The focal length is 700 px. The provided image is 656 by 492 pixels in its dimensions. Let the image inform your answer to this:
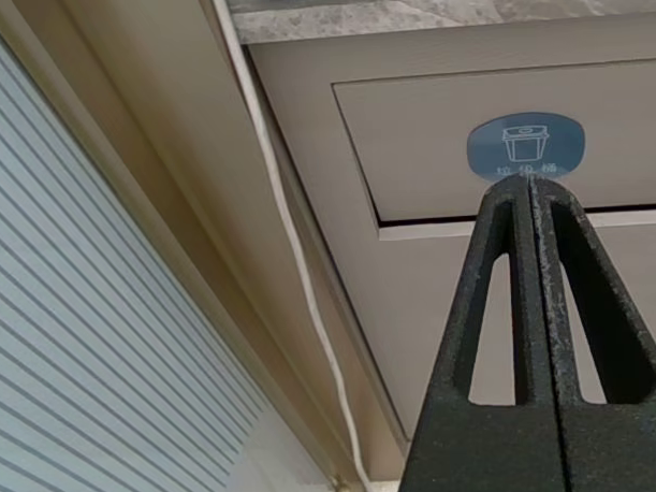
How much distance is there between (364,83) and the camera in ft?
1.71

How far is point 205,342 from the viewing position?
629 mm

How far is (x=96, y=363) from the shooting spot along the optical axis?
1.576 feet

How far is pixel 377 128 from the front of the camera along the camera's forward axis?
567mm

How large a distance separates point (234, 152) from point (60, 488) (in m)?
0.24

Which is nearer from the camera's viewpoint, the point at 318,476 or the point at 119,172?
the point at 119,172

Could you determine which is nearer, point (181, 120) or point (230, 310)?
point (181, 120)

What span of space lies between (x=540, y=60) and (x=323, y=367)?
0.46 meters

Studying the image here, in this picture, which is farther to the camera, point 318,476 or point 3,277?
point 318,476

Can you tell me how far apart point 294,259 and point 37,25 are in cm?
30.2

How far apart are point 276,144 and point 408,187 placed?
0.14 m

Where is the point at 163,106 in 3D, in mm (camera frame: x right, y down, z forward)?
(-105, -92, 487)

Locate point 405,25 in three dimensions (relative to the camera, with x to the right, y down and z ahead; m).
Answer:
(0.048, -0.137, 0.432)

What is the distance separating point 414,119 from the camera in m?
0.55

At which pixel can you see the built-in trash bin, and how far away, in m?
[627,140], 0.556 m

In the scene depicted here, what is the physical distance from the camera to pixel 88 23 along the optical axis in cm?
42.7

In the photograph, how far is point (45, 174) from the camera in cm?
42.8

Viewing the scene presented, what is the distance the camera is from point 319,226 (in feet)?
2.23
